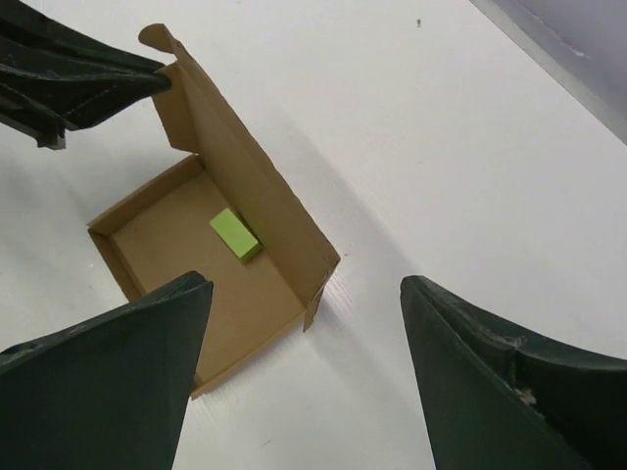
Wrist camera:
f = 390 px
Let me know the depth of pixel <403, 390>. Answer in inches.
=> ~14.3 in.
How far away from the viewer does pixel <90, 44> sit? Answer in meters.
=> ~0.259 m.
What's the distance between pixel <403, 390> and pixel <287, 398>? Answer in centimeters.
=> ~11.0 cm.
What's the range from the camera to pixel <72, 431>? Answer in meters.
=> ~0.066 m.
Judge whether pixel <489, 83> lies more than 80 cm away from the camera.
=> No.
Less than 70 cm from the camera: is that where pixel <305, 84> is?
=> Yes.
